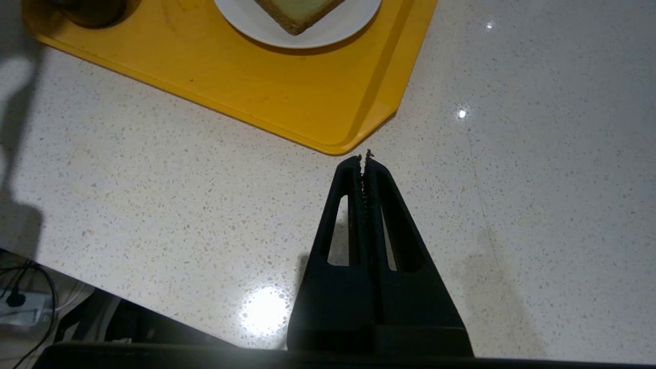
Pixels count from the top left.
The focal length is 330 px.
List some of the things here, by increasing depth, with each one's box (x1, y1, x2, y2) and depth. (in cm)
- yellow tray: [23, 0, 437, 154], 34.6 cm
- white plate: [214, 0, 381, 49], 35.6 cm

